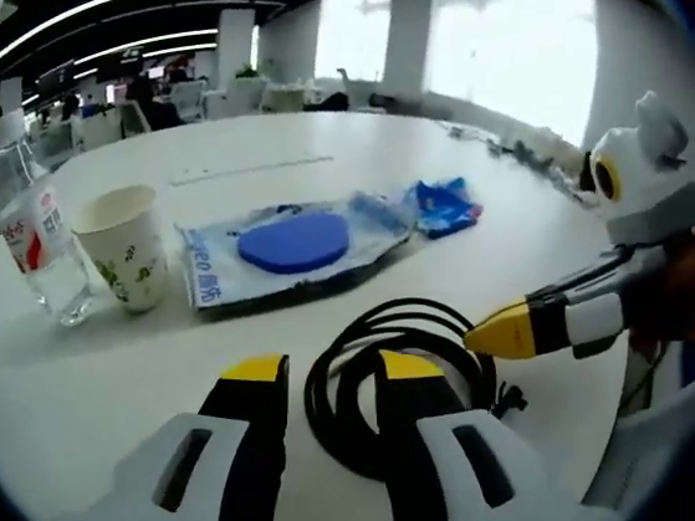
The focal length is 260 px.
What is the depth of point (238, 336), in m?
0.165
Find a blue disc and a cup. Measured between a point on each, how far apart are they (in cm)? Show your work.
Blue disc: at (306, 241), depth ≈ 23.8 cm
Cup: at (116, 228), depth ≈ 12.4 cm
Offset across the image ≈ 11.2 cm
Depth offset = 23.8 − 12.4 = 11.4 cm
Distance = √(offset across the image² + depth offset²) = √(11.2² + 11.4²) = 16.0 cm
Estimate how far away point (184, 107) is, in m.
2.216
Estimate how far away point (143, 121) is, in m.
1.393
